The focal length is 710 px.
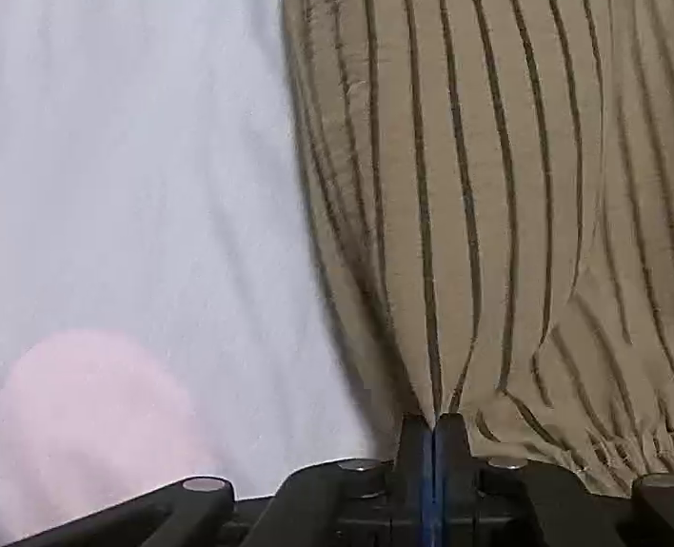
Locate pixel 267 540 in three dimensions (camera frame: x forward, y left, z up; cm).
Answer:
(7.8, 0.9, -3.2)

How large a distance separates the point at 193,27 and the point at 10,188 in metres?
0.08

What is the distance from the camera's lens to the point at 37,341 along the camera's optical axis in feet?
0.61

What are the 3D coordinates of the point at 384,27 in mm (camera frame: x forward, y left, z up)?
(171, -11, 64)

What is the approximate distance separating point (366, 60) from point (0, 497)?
15.8 centimetres

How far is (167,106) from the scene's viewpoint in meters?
0.20

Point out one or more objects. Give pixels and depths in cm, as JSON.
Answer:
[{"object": "bedsheet", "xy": [99, 198], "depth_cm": 19.5}]

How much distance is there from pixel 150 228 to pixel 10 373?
59 mm

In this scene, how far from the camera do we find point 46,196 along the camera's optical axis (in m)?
0.20

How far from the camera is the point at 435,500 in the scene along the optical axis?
102 mm

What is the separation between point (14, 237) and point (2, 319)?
24 millimetres

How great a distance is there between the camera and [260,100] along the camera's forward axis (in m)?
0.20

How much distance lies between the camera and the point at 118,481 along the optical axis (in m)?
0.18

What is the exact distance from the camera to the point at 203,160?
0.648 ft

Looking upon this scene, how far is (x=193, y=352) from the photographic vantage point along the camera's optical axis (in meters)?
0.19
